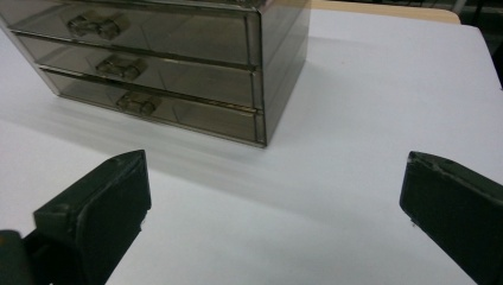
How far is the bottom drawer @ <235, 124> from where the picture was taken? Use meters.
0.195 m

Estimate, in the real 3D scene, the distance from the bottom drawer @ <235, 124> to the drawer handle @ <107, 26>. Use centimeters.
10.5 cm

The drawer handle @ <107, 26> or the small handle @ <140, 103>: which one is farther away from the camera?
The small handle

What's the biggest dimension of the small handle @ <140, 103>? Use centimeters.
3.5 cm

